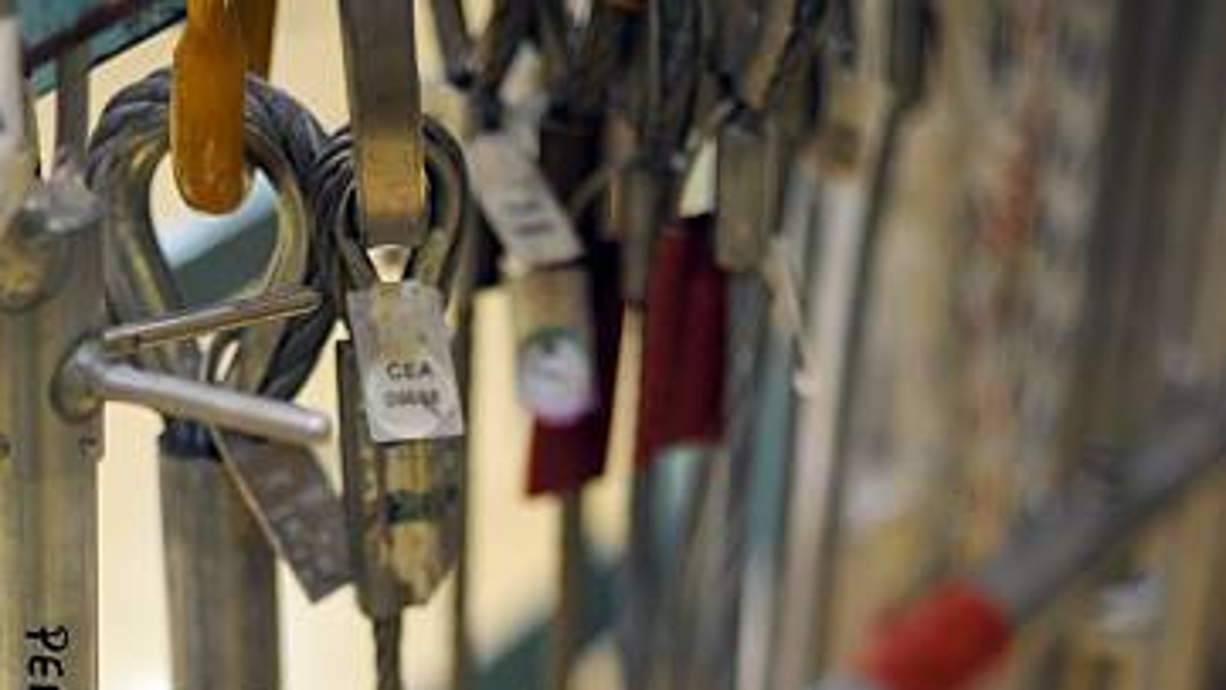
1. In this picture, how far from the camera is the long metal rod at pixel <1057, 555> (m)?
1.84 m
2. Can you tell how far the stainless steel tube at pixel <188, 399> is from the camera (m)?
1.16 m
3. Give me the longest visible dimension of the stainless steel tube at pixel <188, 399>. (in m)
0.09 m
